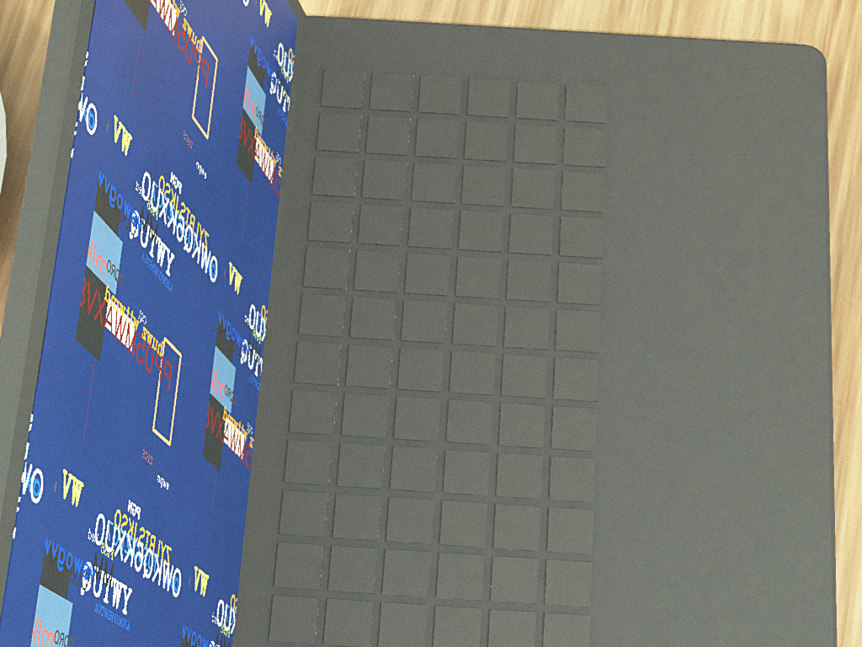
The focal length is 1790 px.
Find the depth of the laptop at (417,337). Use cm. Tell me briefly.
66.0 cm, roughly.
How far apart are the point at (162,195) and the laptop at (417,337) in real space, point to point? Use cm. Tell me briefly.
About 13.9 cm, straight-line.
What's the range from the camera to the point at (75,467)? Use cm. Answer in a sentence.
The depth is 48.6 cm.
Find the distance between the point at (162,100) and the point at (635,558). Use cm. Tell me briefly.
About 23.1 cm apart.
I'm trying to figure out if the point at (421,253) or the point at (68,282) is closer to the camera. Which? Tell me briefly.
Should be the point at (68,282).
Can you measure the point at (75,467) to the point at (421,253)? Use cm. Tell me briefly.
Somewhere around 21.8 cm.
